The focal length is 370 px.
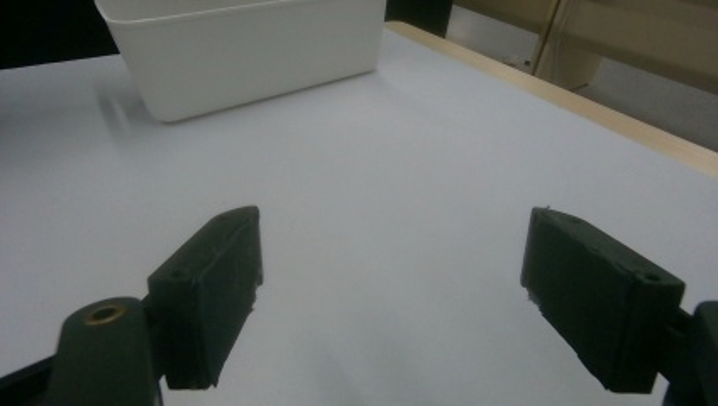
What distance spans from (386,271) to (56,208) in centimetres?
24.1

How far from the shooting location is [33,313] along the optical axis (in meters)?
0.203

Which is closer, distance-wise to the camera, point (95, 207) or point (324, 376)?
point (324, 376)

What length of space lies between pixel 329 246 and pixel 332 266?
17 millimetres

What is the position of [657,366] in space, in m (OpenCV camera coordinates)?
(0.057, 0.031, 0.069)

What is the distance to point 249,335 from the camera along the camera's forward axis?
198mm

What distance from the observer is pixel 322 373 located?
0.185 metres

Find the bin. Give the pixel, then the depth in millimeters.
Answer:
(246, 51), 343 millimeters

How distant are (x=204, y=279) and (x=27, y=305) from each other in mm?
218

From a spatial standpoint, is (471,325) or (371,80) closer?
(471,325)

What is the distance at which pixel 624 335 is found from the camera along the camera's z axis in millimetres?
69

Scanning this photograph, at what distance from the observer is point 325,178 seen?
29.8cm

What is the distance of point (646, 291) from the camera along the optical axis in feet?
0.215

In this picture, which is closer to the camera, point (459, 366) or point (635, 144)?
point (459, 366)

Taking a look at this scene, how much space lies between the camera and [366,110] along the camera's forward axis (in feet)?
1.254

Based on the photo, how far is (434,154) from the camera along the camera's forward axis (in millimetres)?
328

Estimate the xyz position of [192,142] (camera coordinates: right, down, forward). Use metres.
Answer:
(-0.149, -0.053, 0.328)

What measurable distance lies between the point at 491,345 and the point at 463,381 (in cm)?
2.7
